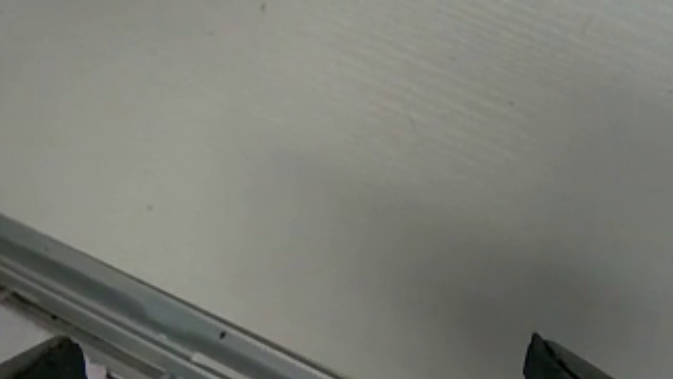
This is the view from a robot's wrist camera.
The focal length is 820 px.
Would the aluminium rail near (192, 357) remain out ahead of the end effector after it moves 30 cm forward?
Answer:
no
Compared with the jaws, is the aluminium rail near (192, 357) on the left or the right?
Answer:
left
